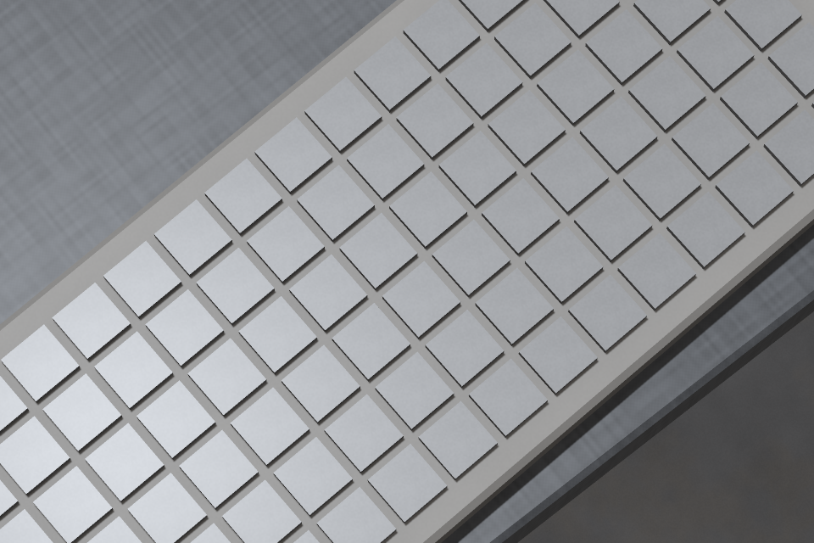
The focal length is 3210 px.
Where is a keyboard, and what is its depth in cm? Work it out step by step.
Pixel: (409, 273)
Edge pixels: (270, 103), (551, 448)
Apparent span = sqrt((551 - 270)^2 + (448 - 103)^2) = 445 px
True span: about 13.1 cm
Depth = focal length * true span / apparent span = 3210 * 13.1 / 445 = 94.5 cm
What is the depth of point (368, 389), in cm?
92.1
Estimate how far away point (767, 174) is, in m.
0.933
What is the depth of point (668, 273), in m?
0.926
